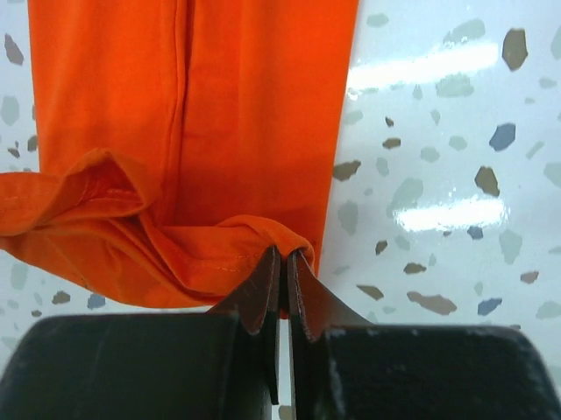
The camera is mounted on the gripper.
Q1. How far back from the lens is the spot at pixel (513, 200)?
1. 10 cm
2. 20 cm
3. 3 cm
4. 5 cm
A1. 2

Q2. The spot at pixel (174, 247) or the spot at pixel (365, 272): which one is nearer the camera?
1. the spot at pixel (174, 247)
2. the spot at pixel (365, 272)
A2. 1

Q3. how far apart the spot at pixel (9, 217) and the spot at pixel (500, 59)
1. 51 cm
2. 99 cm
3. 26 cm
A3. 3

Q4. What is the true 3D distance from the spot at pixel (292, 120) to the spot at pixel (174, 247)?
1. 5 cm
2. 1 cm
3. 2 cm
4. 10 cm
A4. 4

